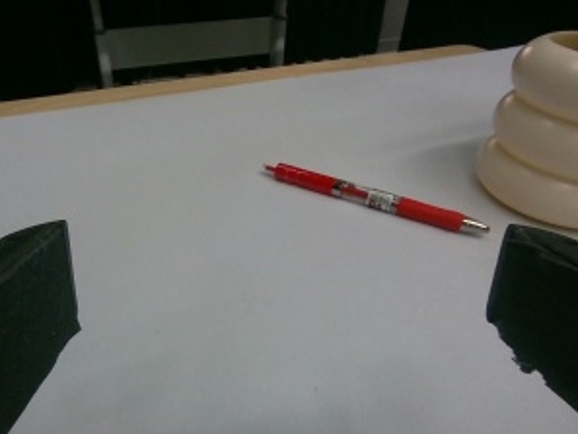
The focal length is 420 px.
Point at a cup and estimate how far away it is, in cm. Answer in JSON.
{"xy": [577, 135], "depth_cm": 23.5}
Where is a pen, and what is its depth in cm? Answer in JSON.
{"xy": [380, 197], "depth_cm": 27.3}
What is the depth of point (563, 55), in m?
0.23
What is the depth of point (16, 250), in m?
0.07
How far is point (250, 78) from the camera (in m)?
0.54
